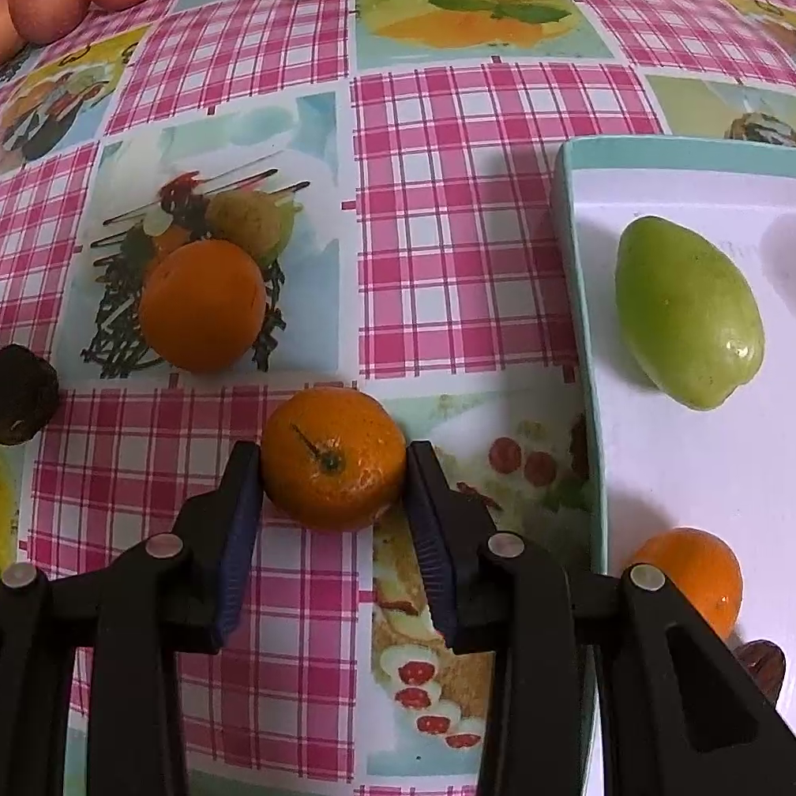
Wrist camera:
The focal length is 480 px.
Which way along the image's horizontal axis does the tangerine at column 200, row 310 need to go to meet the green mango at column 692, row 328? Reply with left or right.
right
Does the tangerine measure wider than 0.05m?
no
